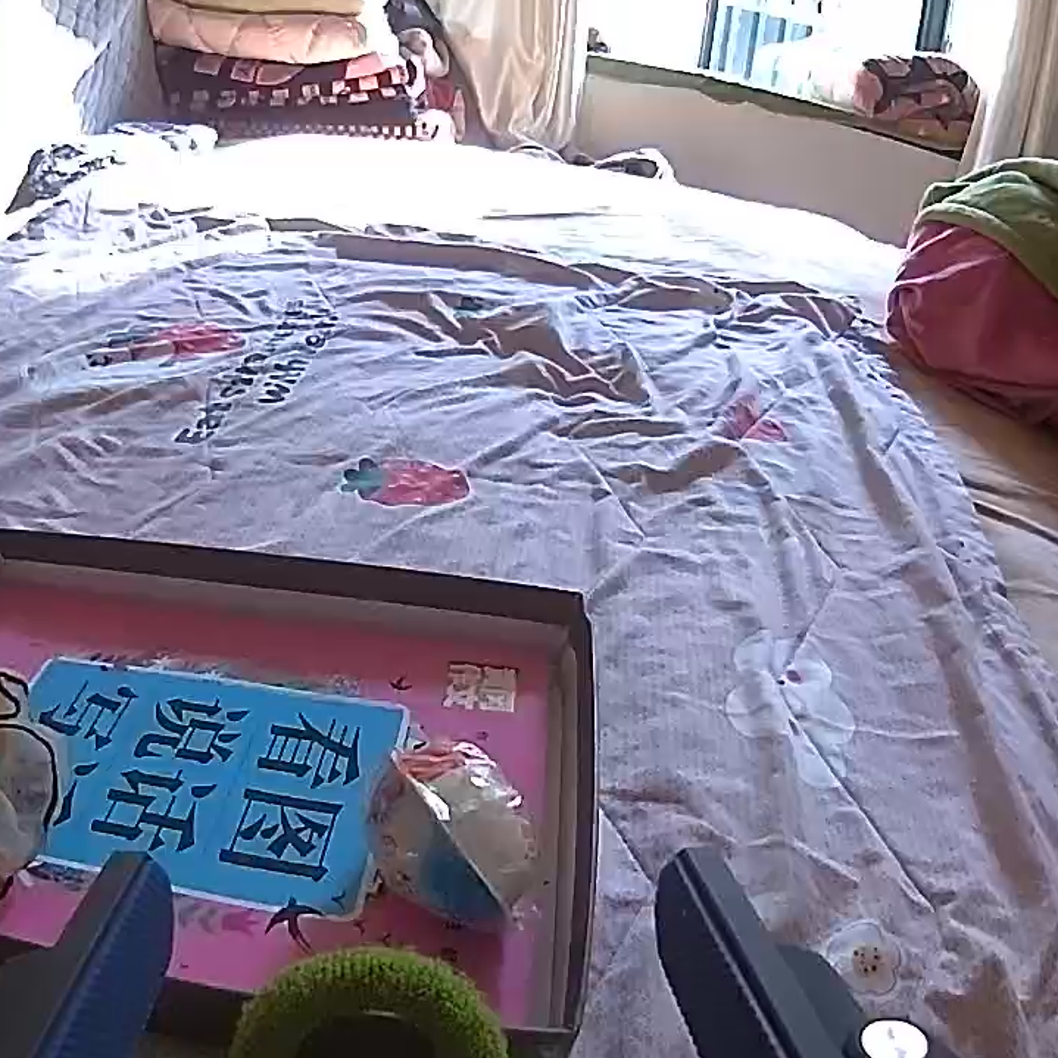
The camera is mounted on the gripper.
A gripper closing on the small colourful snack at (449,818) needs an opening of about 0.047m.
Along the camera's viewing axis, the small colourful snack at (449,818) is 0.262m out.
